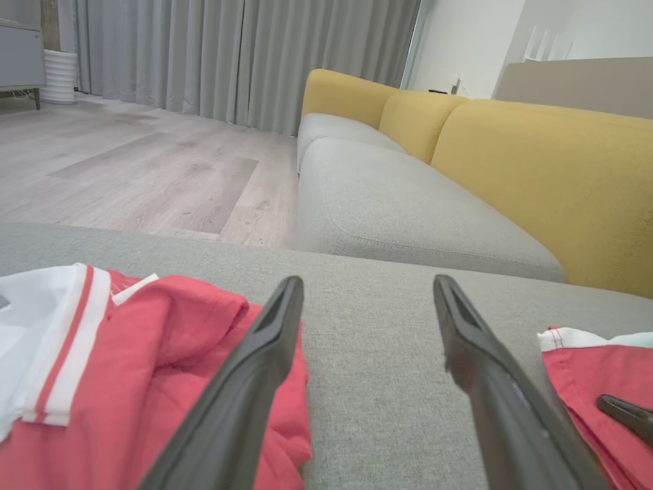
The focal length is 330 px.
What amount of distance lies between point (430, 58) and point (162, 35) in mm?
2342

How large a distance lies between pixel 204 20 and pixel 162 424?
3721 millimetres

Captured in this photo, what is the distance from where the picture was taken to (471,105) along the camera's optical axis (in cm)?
138.1

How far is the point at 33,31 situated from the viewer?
2.130 meters

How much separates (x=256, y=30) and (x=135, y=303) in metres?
3.605

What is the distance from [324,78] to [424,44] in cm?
99.9

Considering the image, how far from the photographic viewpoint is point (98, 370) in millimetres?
143

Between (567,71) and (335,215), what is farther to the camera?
(567,71)

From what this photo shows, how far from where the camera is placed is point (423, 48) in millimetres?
2878

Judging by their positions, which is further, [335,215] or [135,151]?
[135,151]

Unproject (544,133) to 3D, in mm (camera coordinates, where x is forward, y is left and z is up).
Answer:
(886, -619, 319)

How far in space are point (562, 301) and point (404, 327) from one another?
0.271 m

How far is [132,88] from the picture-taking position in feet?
10.767

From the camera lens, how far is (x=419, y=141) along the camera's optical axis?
1.748 m

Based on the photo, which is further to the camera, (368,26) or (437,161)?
(368,26)

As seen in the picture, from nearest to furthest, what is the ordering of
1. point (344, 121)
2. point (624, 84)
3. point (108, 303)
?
point (108, 303) < point (624, 84) < point (344, 121)

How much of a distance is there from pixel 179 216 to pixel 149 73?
103.98 inches

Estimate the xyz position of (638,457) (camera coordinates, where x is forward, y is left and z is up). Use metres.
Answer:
(0.166, -0.186, -0.128)

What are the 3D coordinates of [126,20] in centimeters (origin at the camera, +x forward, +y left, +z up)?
(305.8, 171.0, 193.0)

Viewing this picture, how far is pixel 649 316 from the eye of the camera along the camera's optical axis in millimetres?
424

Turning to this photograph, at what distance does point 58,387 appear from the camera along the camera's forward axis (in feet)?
0.491

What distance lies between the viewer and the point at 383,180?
878mm

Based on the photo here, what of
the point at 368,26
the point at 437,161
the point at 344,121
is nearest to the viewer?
the point at 437,161
